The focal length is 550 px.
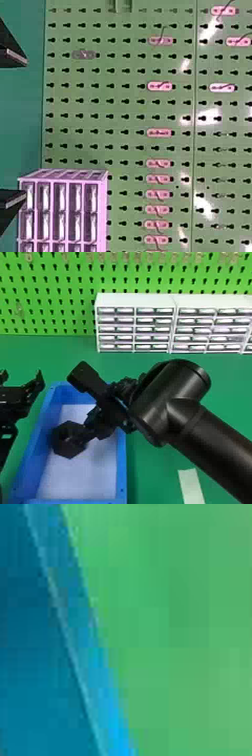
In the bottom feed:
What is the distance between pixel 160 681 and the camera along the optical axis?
1.424ft

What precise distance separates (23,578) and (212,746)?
31.0 cm

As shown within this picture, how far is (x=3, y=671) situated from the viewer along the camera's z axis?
25.6 cm

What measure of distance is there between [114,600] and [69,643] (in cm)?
17.6

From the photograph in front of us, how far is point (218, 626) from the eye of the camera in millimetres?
488

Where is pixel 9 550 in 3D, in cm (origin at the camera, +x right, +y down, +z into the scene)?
(-4.8, -3.3, 21.9)

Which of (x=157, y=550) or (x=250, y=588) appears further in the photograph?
(x=250, y=588)

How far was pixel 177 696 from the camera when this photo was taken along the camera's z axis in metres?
0.450

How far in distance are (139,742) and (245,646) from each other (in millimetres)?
154

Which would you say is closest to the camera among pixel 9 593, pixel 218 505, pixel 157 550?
pixel 9 593

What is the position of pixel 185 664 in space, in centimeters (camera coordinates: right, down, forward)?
(4.5, 2.7, 45.6)

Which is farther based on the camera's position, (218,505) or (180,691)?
(218,505)

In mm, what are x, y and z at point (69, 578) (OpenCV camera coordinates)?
(-23, -21, 221)

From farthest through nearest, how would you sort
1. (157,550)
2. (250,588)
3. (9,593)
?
1. (250,588)
2. (157,550)
3. (9,593)

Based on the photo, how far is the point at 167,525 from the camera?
43.5 centimetres

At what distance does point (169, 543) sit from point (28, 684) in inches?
8.93

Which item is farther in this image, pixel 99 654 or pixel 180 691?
pixel 180 691

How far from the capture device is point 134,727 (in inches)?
16.30

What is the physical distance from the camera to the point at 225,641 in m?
0.496

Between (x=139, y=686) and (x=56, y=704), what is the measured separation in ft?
0.589

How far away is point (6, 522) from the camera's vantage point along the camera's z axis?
0.697 ft

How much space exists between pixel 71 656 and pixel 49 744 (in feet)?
0.189

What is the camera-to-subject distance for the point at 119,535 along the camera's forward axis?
0.398 m
